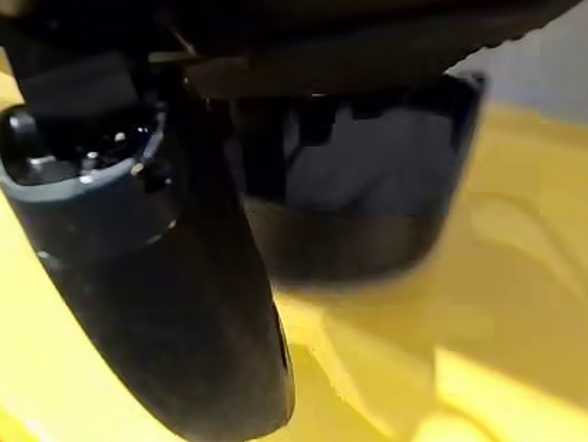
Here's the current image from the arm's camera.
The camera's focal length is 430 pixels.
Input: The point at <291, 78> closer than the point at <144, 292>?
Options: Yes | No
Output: No
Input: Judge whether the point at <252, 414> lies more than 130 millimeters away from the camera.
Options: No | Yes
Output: No
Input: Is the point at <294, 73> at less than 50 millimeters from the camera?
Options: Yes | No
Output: No
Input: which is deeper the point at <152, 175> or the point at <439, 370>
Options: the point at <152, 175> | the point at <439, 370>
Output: the point at <439, 370>
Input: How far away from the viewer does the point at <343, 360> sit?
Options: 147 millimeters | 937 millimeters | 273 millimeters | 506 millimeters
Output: 147 millimeters
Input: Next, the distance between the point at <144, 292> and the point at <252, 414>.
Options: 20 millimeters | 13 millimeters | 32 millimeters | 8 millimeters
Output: 32 millimeters
